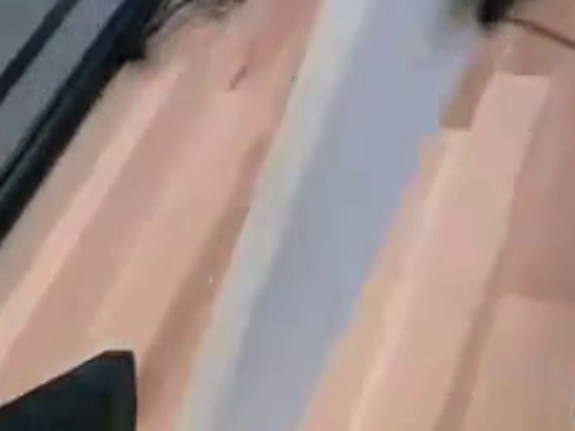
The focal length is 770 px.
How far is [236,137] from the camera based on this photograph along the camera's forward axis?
512mm

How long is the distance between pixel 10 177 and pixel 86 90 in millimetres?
92

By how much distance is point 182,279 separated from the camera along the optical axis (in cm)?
45.1

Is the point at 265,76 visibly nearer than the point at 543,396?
No

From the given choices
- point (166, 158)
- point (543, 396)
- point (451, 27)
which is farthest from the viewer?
point (166, 158)

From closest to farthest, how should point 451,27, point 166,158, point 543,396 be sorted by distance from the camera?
1. point 451,27
2. point 543,396
3. point 166,158

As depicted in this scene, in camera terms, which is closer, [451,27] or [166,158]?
[451,27]

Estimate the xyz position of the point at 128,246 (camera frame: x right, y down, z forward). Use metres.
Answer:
(-0.099, 0.020, 0.477)

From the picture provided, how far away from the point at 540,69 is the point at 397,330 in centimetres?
20.4

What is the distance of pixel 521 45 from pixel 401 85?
0.385 metres

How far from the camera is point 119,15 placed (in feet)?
1.960

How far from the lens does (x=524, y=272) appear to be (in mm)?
397

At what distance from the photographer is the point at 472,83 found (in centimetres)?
49.0

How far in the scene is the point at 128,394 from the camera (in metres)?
0.100

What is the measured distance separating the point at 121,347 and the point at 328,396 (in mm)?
127

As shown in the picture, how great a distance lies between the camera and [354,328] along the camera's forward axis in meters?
0.401

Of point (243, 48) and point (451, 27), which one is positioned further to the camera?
point (243, 48)

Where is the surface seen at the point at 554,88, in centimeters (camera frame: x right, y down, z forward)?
(16.4, -7.8, 47.2)

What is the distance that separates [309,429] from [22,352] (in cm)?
18.5

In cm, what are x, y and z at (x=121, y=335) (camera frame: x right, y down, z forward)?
(-9.5, 6.9, 43.5)

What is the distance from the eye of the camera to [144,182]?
50.8 cm

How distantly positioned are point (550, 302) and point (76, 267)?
281mm

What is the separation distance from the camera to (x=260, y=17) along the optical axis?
0.586 meters
